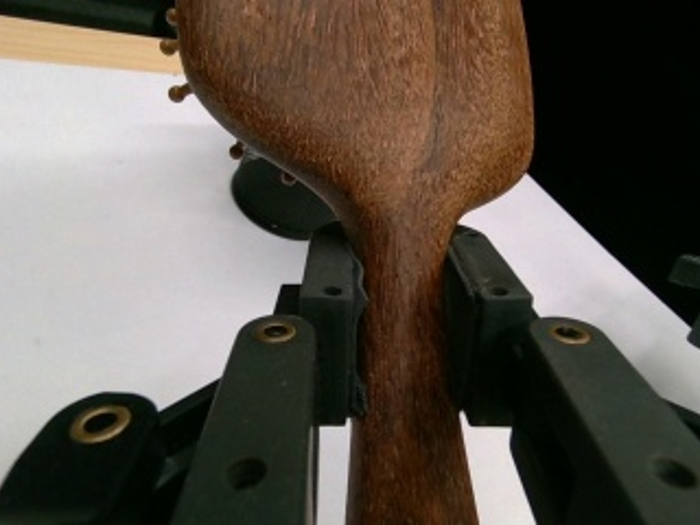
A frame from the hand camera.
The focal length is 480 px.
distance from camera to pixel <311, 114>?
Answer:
86 millimeters.
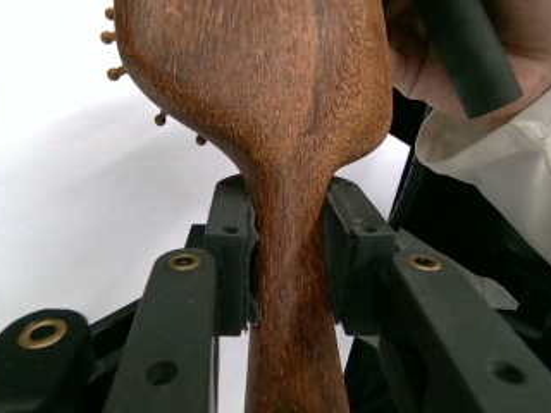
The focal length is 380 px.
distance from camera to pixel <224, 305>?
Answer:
81 millimeters.
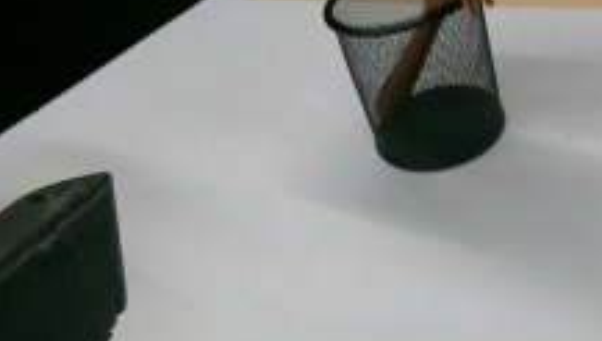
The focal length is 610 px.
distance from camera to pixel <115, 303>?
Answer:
91 millimeters.
